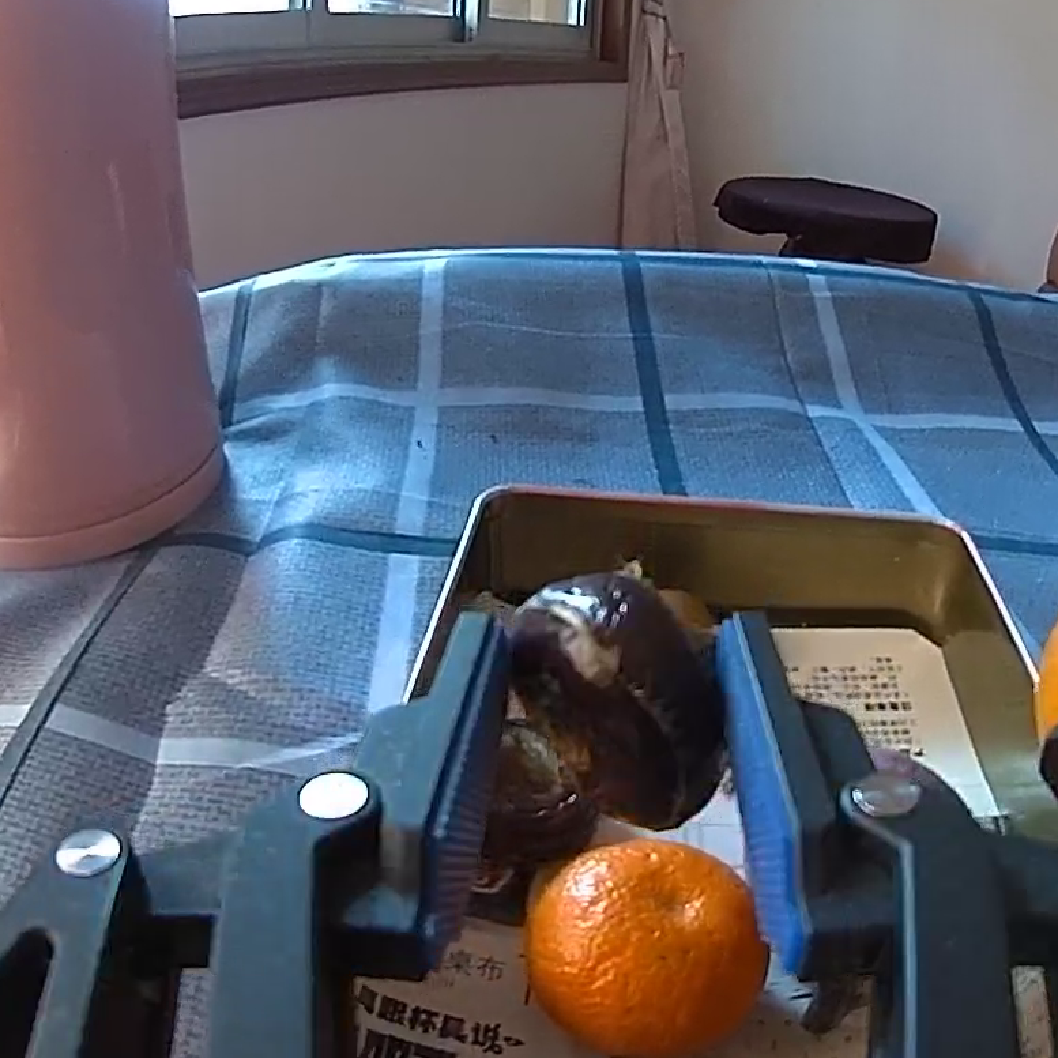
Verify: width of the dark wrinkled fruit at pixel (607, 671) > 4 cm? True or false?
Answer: False.
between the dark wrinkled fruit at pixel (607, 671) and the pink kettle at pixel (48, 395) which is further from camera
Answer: The pink kettle.
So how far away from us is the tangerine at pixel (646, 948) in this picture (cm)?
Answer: 12.3 cm.
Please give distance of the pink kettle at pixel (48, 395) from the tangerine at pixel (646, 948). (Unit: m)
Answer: 0.257 m.
